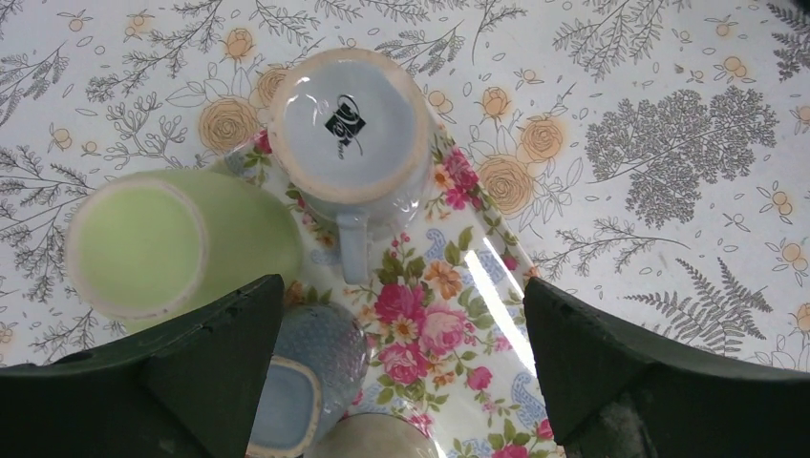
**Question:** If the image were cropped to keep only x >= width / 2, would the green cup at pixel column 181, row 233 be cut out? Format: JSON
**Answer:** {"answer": "yes"}

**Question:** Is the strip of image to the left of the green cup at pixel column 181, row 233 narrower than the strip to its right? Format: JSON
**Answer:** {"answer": "yes"}

